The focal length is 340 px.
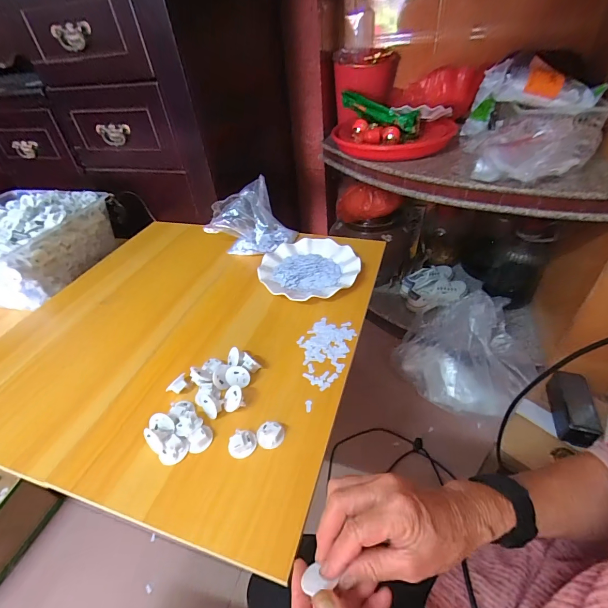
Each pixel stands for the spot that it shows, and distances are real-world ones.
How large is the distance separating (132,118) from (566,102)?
97.2 centimetres

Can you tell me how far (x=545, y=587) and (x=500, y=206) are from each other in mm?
713

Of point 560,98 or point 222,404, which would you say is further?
point 560,98

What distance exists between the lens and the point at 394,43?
1.05 m

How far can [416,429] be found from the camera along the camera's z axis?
0.98 meters

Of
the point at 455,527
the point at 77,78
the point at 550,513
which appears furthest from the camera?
the point at 77,78

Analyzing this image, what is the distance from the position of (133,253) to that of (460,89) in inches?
39.93

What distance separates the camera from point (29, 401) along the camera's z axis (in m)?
0.51

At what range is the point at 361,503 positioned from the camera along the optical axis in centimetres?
28.7

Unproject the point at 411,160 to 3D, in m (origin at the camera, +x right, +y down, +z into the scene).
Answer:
(0.290, -0.388, 0.920)

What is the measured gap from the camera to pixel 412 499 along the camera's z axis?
27.3 cm

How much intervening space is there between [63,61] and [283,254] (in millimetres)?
601

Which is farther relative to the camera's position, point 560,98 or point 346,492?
point 560,98

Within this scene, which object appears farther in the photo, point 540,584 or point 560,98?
point 560,98

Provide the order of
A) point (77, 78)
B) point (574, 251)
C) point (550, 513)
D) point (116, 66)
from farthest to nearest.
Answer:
1. point (574, 251)
2. point (77, 78)
3. point (116, 66)
4. point (550, 513)

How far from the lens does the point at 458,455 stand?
89.6 centimetres

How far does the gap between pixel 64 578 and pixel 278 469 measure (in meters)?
0.74

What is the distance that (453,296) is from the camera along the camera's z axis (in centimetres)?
121.7

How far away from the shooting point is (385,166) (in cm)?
91.5

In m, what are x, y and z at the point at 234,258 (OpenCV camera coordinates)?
(-0.146, -0.095, 0.721)

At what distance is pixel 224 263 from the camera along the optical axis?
2.316 ft

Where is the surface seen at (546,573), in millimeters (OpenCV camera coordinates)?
(242, 268, 341)

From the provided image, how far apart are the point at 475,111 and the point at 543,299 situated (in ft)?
2.08
